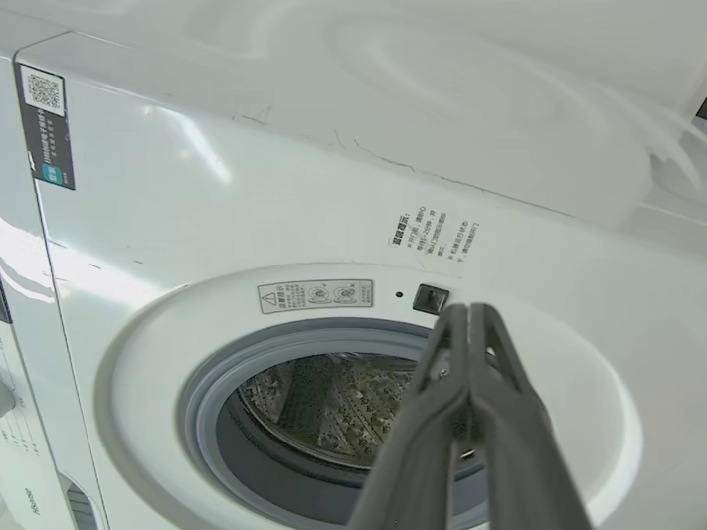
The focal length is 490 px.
Question: Tell me how far into the scene the spot at pixel column 684, row 313 sits, measured from the camera.
(A) 3.3 in (B) 6.2 in (C) 1.8 in (D) 11.6 in
Answer: D

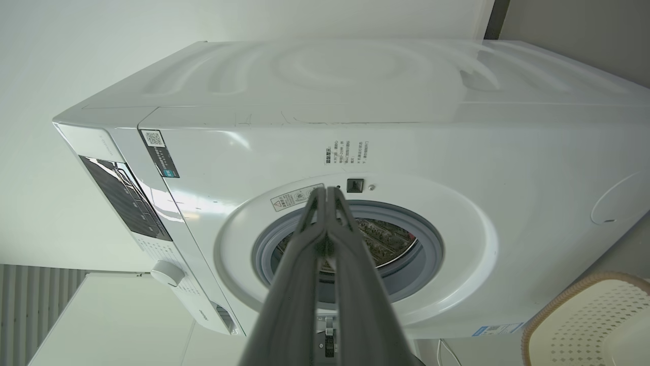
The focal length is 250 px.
Question: Tell me how far into the scene the spot at pixel column 508, row 12 sits, measured from the camera.
(A) 14.6 in (B) 27.1 in
Answer: B

